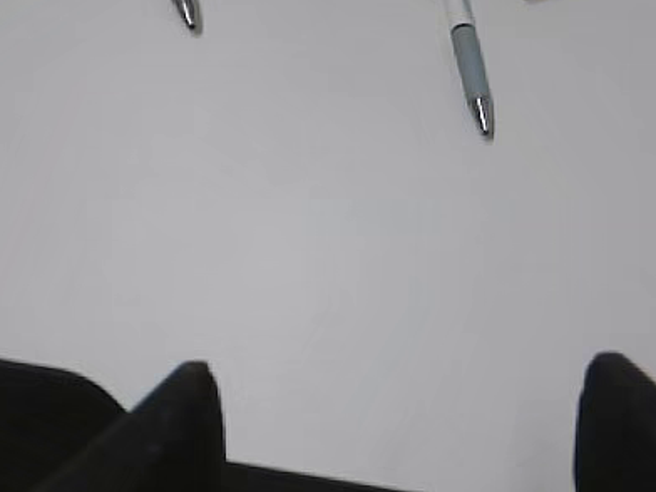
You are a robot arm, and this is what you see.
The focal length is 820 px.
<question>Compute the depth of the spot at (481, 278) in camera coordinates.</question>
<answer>329 millimetres</answer>
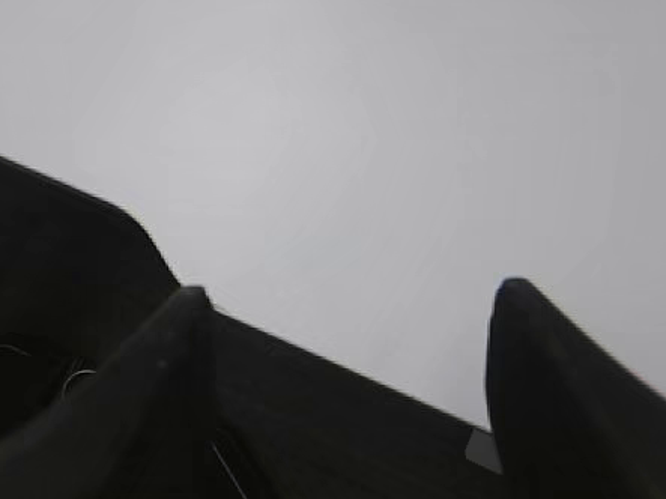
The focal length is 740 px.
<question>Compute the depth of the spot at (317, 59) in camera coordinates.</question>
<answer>343 millimetres</answer>
